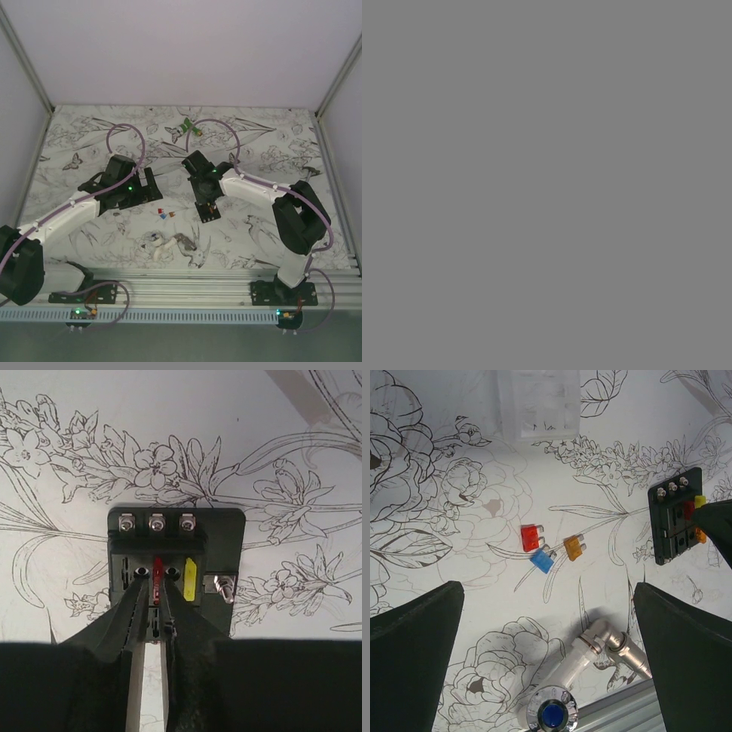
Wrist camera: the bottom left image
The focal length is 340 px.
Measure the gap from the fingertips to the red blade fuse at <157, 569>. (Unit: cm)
1.4 cm.
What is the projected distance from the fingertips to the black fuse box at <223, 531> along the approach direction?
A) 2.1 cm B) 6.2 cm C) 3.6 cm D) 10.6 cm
C
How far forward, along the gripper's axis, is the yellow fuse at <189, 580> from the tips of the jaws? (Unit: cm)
1.2 cm.
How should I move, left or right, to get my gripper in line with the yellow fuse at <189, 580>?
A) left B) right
B
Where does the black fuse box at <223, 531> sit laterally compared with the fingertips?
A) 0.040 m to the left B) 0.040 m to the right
B
